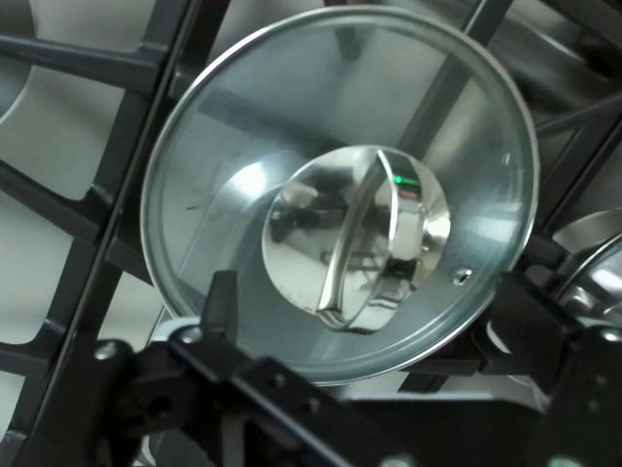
Question: Note to self: check how much farther pixel <345, 201> is from the camera than pixel <310, 423>. Use a full sentence.
Answer: Seen from the camera, pixel <345, 201> lies further off than pixel <310, 423> by about 10.4 cm.

Question: Looking at this photo, what's the depth of pixel <529, 188>? Use a full sentence.
Answer: From the viewpoint of this photo, pixel <529, 188> is 21.4 cm away.

Question: Give an estimate of the distance between pixel <516, 125> and pixel <310, 423>. Use a full sentence.
Answer: Measured point to point, pixel <516, 125> and pixel <310, 423> are 17.0 cm apart.

Question: So how far away from us is pixel <327, 67> in this picture? Use a full sentence.
Answer: In camera coordinates, pixel <327, 67> has a depth of 18.7 cm.

